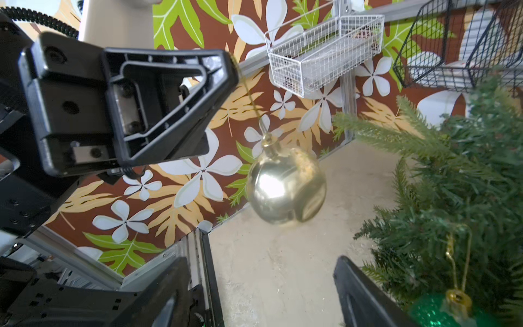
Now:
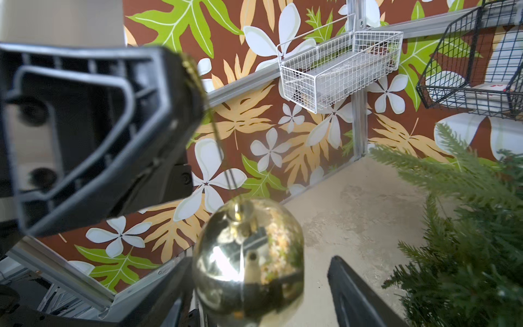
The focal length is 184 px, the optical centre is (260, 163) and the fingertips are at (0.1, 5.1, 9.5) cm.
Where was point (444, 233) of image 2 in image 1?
[409, 194]
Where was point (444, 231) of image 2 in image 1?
[409, 192]
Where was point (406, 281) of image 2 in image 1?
[372, 231]
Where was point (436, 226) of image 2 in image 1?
[403, 189]
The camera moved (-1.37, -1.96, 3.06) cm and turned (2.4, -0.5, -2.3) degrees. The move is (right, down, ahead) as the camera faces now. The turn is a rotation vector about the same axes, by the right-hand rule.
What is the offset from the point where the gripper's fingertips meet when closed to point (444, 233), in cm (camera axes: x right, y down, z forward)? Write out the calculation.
In image 1: (409, 194)
Lens distortion: small
Corrected for the turn = (409, 194) rotated by (-2.4, 0.5, 2.3) degrees = (411, 208)
Parallax in x = 411 - 444 = -33 px
Pixels from centre = 411 - 260 = 151 px
Depth = (focal length × move right - pixels from centre × move ahead) / parallax = (184 × (-1.37) - 151 × 3.06) / (-33) = (-252.08 - 462.06) / (-33) = -714.14 / (-33) = 21.6 cm
Right of the camera ≈ 21.7 cm
Down from the camera ≈ 7.8 cm
From the fingertips = (right, down, depth) - fingertips = (21.7, 7.8, 21.6) - (0.1, 5.1, 9.5) = (21.6, 2.7, 12.1) cm
If I closed now, would that point be between the fingertips? no
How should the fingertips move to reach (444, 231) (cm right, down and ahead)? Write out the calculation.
In image 1: (409, 192)
Lens distortion: small
Corrected for the turn = (409, 192) rotated by (-2.4, 0.5, 2.3) degrees = (411, 206)
Parallax in x = 411 - 444 = -33 px
Pixels from centre = 411 - 260 = 151 px
Depth = (focal length × move right - pixels from centre × move ahead) / parallax = (184 × (-1.37) - 151 × 3.06) / (-33) = (-252.08 - 462.06) / (-33) = -714.14 / (-33) = 21.6 cm
Right of the camera ≈ 21.8 cm
Down from the camera ≈ 7.5 cm
From the fingertips = (right, down, depth) - fingertips = (21.8, 7.5, 21.6) - (0.1, 5.1, 9.5) = (21.7, 2.4, 12.1) cm
If I closed now, would that point be between the fingertips? no
